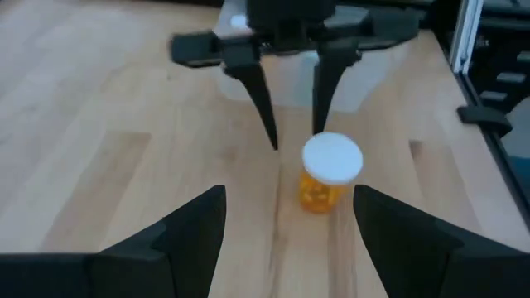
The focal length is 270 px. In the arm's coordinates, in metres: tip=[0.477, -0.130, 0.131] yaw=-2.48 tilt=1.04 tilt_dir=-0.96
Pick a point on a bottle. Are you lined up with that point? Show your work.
Bottle: pixel (329, 172)
Where the gripper would land if lowered vertically: (269, 280)
Gap right in the image ≈ 0.039 m
Gap up in the image ≈ 0.056 m
Image right, in the arm's axes = (cos(yaw), sin(yaw)) = (cos(-2.48), sin(-2.48)) = (-0.789, -0.614)
Image up, in the arm's axes = (-sin(yaw), cos(yaw)) = (0.614, -0.789)
Move = gap right · image right + gap up · image up = 0.039 · (-0.789, -0.614) + 0.056 · (0.614, -0.789) = (0.004, -0.068) m
Goal = tip + move = (0.477, -0.130) + (0.004, -0.068) = (0.481, -0.198) m
Length of the move = √(0.004² + (-0.068)²) = 0.068 m
Lined up (within 0.02 m)? 0.068 ≥ 0.02, so no
